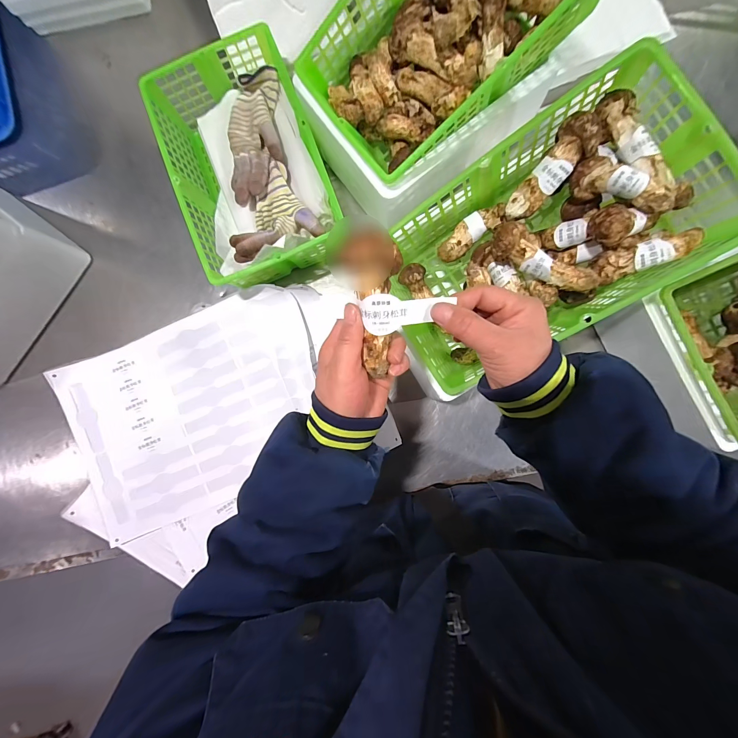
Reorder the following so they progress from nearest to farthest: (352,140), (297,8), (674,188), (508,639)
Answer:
(508,639) < (674,188) < (352,140) < (297,8)

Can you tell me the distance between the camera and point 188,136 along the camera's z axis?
22.10 inches

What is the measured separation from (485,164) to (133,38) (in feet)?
2.44

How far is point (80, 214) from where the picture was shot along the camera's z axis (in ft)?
1.99

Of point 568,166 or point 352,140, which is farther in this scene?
point 352,140

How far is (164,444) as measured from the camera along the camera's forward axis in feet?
1.86

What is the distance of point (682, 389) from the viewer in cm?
41.0

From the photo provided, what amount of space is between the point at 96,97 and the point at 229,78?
12.15 inches

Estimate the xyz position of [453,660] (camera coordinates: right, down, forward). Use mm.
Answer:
(38, 132, 145)

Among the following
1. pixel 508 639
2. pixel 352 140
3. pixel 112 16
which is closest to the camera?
pixel 508 639

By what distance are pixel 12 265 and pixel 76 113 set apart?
1.107 feet

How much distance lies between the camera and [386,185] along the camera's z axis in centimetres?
42.2

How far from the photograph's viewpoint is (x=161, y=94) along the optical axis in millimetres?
506

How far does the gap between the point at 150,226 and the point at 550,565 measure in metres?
0.76

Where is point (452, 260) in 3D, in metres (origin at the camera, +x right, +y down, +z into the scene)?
(0.117, -0.151, 0.446)

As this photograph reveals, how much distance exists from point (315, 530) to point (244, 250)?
0.40 metres

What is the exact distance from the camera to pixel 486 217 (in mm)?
423

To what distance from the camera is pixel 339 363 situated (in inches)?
10.29

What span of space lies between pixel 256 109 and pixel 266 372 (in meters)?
0.41

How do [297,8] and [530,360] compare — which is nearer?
[530,360]

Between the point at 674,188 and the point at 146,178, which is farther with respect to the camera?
the point at 146,178

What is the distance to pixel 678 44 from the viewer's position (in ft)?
1.69

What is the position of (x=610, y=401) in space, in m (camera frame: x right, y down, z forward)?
(0.167, 0.022, 0.221)
